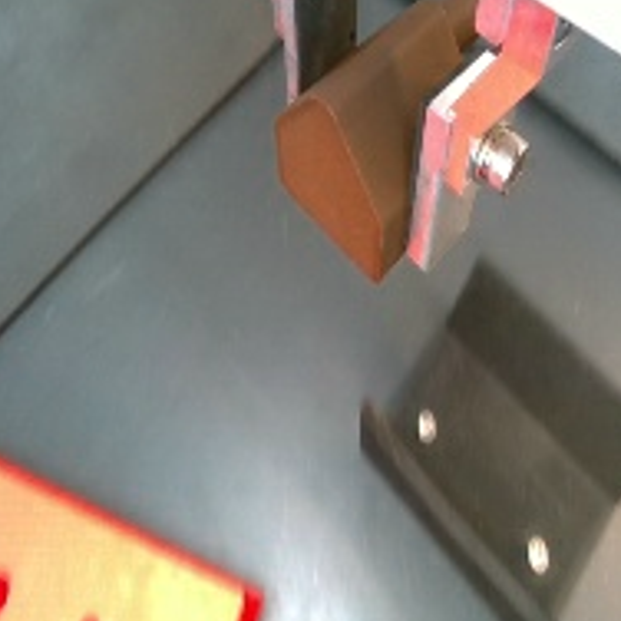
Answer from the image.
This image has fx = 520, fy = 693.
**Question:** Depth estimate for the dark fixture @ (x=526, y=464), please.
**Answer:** Depth: 28.4 centimetres.

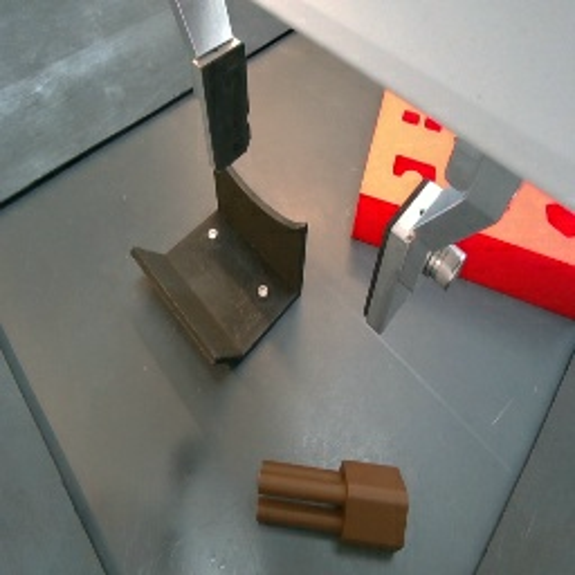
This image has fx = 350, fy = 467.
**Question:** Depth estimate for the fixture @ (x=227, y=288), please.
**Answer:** Depth: 33.6 centimetres.

